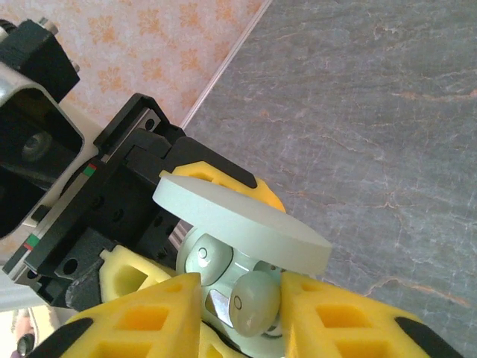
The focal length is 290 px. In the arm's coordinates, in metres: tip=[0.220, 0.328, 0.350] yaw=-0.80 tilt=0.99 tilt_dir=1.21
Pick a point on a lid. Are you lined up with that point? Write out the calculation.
Lid: pixel (238, 220)
Where the gripper would land, going straight down: (242, 286)
Gap right in the image: about 0.015 m
Gap up in the image: about 0.014 m
Image right, in the arm's axes = (cos(yaw), sin(yaw)) = (cos(-0.80), sin(-0.80)) = (0.697, -0.717)
Image up, in the arm's axes = (-sin(yaw), cos(yaw)) = (0.717, 0.697)
Move = gap right * image right + gap up * image up = 0.015 * (0.697, -0.717) + 0.014 * (0.717, 0.697) = (0.020, -0.001) m
Target = tip + move = (0.220, 0.328) + (0.020, -0.001) = (0.240, 0.327) m
Length of the move = sqrt(0.020^2 + (-0.001)^2) = 0.02002 m
Lined up (within 0.02 m)? 0.02002 >= 0.02, so no
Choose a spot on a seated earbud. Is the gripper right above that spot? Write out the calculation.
Seated earbud: pixel (209, 257)
Where the gripper would land, going straight down: (242, 286)
Gap right in the image: about -0.016 m
Gap up in the image: about 0.010 m
Image right, in the arm's axes = (cos(yaw), sin(yaw)) = (cos(-0.80), sin(-0.80)) = (0.697, -0.717)
Image up, in the arm's axes = (-sin(yaw), cos(yaw)) = (0.717, 0.697)
Move = gap right * image right + gap up * image up = -0.016 * (0.697, -0.717) + 0.010 * (0.717, 0.697) = (-0.004, 0.018) m
Target = tip + move = (0.220, 0.328) + (-0.004, 0.018) = (0.216, 0.346) m
Length of the move = sqrt((-0.004)^2 + 0.018^2) = 0.018 m
Lined up (within 0.02 m)? 0.018 < 0.02, so yes
